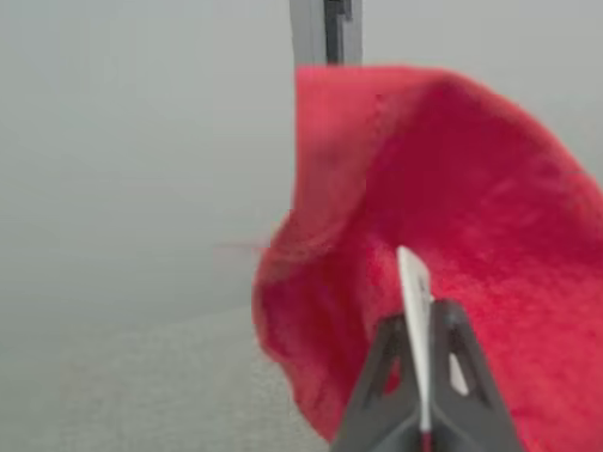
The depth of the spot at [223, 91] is 56.6 cm.
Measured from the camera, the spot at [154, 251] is 63.0 cm away.
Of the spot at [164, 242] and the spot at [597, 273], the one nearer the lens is the spot at [597, 273].
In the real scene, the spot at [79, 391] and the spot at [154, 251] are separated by 31.7 cm, point to point.
